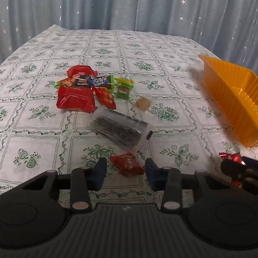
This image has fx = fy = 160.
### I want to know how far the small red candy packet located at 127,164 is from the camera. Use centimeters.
The depth is 17.5 cm.

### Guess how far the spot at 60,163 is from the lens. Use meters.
I'd estimate 0.172 m.

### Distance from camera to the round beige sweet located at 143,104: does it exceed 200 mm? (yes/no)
Yes.

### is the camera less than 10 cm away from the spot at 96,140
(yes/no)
No.

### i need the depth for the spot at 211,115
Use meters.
Estimated at 0.266 m.

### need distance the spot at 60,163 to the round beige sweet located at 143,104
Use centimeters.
That's roughly 15.8 cm.

